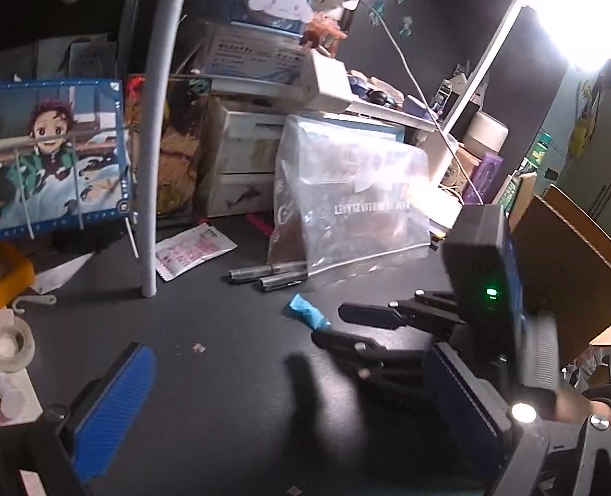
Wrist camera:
the point at <79, 330> distance from lens (cm): 19.3
the point at <309, 397> z distance from camera (cm): 22.0
the point at <469, 482> distance from lens (cm): 18.5
lens-to-point at <556, 158> distance (cm): 130.0
Distance (the point at <368, 213>, the point at <556, 158>) (cm): 168.1
